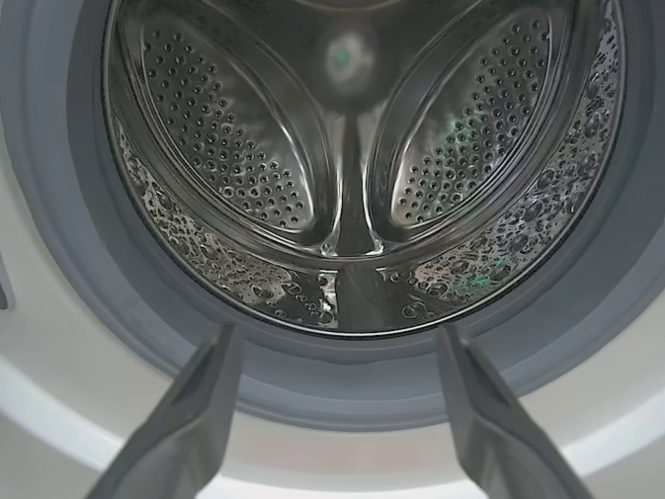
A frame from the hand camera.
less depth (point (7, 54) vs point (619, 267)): Point (7, 54)
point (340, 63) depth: 53 cm
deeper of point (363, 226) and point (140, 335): Point (363, 226)
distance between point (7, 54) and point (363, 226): 47 cm
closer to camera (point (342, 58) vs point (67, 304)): Point (67, 304)
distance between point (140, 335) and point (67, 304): 4 cm
